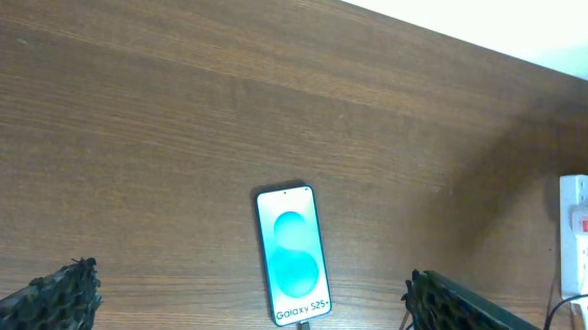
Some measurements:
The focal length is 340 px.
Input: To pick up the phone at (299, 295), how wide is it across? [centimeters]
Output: About 7.5 cm, judging by the image.
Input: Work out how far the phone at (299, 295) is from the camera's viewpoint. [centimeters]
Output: It's roughly 40.1 cm from the lens.
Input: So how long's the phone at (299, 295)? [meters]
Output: It comes to about 0.158 m.
